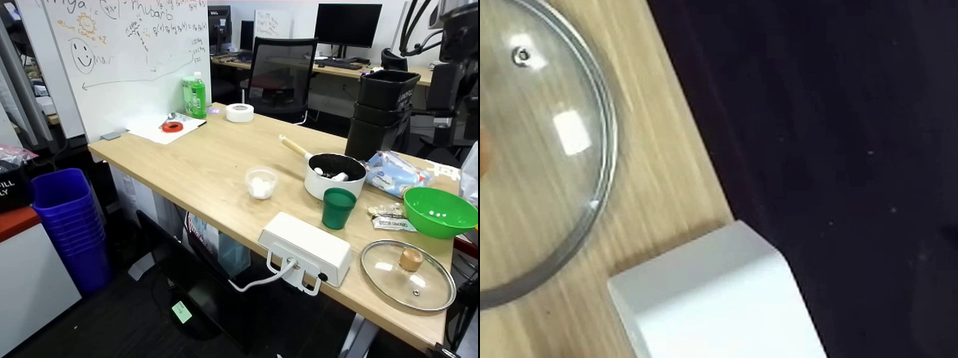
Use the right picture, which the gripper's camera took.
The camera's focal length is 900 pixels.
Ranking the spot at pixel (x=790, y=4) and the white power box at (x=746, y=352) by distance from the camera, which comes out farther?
the spot at pixel (x=790, y=4)
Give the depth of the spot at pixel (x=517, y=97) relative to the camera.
about 0.446 meters
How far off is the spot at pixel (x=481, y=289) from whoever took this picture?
about 0.448 meters
